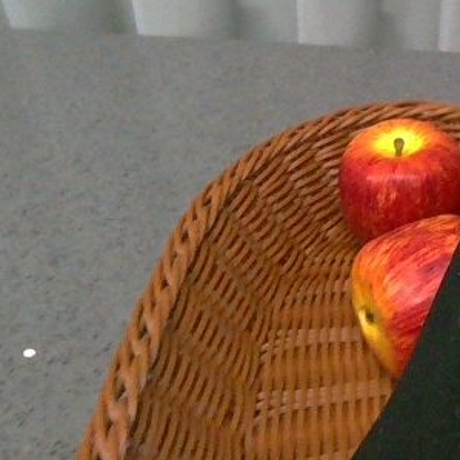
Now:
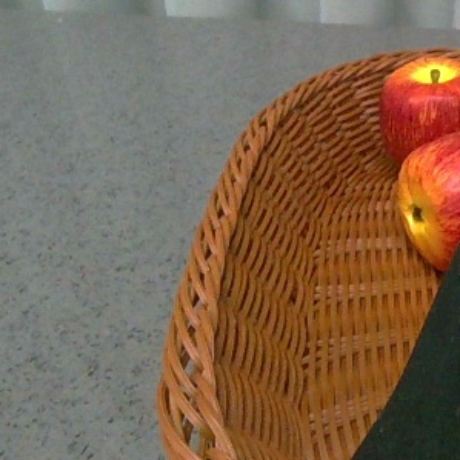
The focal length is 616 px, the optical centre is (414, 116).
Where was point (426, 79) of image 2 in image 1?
[389, 149]
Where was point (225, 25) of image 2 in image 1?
[197, 45]
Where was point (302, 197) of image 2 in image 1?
[250, 282]
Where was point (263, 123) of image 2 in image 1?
[208, 203]
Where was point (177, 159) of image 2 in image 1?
[129, 217]
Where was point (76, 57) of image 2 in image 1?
[36, 86]
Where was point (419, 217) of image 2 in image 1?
[371, 321]
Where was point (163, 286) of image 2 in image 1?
[96, 387]
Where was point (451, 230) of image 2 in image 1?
[402, 347]
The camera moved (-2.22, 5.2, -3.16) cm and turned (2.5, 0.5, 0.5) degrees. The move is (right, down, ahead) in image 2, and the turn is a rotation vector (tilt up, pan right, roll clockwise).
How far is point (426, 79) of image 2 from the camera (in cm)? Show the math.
In image 1: (389, 149)
Lens distortion: small
Without the rotation = (389, 149) rotated by (-2.5, -0.5, -0.5) degrees = (384, 176)
Disparity in y = 176 - 79 = 97 px
Pixels from centre = 176 - 116 = 60 px
Depth = (focal length * move down - pixels from centre * move ahead) / disparity = (616 * 5.2 - 60 * (-3.16)) / 97 = (3203.2 - (-189.6)) / 97 = 3392.8 / 97 = 35.0 cm
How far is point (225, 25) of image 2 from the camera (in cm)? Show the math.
In image 1: (197, 45)
Lens distortion: small
Without the rotation = (197, 45) rotated by (-2.5, -0.5, -0.5) degrees = (191, 74)
Disparity in y = 74 - 25 = 49 px
Pixels from centre = 74 - 116 = -42 px
Depth = (focal length * move down - pixels from centre * move ahead) / disparity = (616 * 5.2 - (-42) * (-3.16)) / 49 = (3203.2 - 132.72) / 49 = 3070.48 / 49 = 62.7 cm
